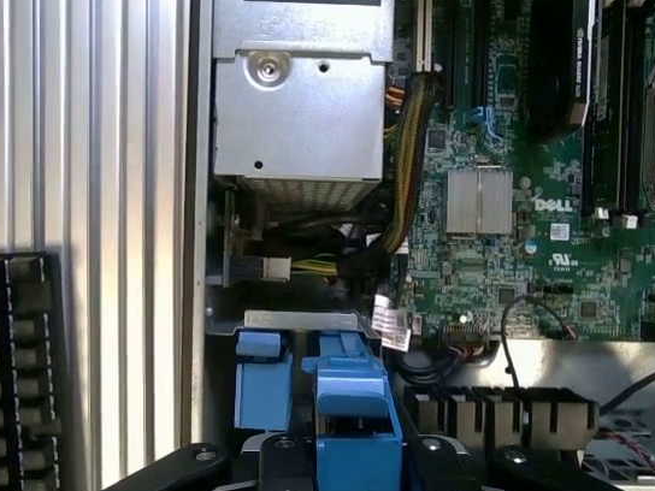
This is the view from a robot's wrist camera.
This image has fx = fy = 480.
the spot at (379, 128) depth from viewpoint (mm): 178
the spot at (639, 216) z-depth (mm): 319
nearer the camera, the spot at (219, 374) or the spot at (430, 157): spot at (219, 374)
the spot at (313, 57) vs the spot at (532, 120) nearer: spot at (313, 57)
estimated 3D distance, the spot at (379, 128) to the spot at (219, 374) (mm): 113
the spot at (358, 273) distance from viewpoint (mm): 259
